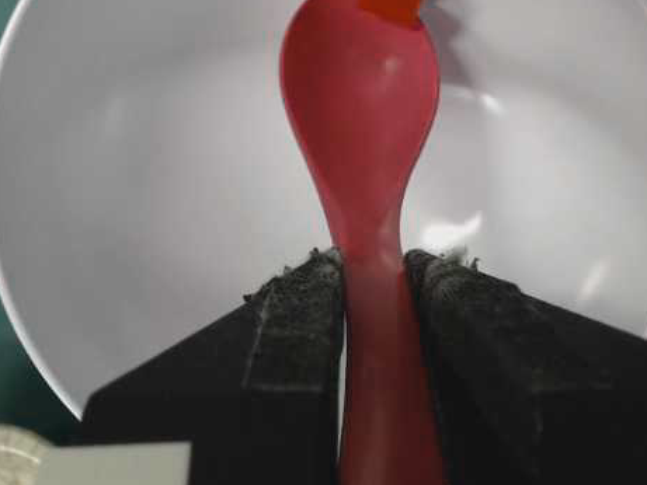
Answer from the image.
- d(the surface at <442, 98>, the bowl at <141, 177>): 8.5 cm
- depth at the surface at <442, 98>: 25.2 cm
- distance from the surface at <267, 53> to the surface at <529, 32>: 7.1 cm
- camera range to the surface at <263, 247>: 25.9 cm
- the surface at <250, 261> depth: 25.9 cm
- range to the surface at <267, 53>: 25.3 cm
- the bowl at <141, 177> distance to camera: 24.6 cm
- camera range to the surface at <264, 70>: 25.4 cm
